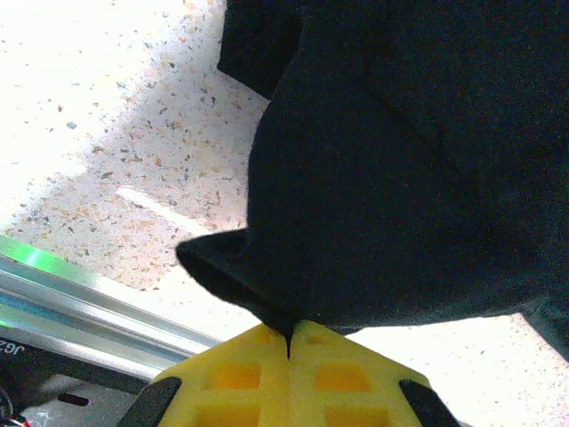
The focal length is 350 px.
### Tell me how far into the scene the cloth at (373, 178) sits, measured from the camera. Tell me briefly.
Roughly 0.168 meters from the viewpoint.

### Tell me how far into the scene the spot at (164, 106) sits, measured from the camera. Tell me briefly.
Roughly 0.142 meters from the viewpoint.

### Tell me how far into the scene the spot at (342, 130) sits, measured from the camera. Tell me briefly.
Roughly 0.156 meters from the viewpoint.

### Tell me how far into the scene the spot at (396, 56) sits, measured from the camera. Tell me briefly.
Roughly 0.153 meters from the viewpoint.

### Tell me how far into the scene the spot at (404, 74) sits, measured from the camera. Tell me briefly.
Roughly 0.157 meters from the viewpoint.

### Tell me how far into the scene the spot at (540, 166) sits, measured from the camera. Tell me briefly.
Roughly 0.187 meters from the viewpoint.

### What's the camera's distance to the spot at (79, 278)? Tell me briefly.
I'd estimate 0.172 meters.

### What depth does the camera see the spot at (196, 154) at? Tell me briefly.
0.153 meters from the camera.

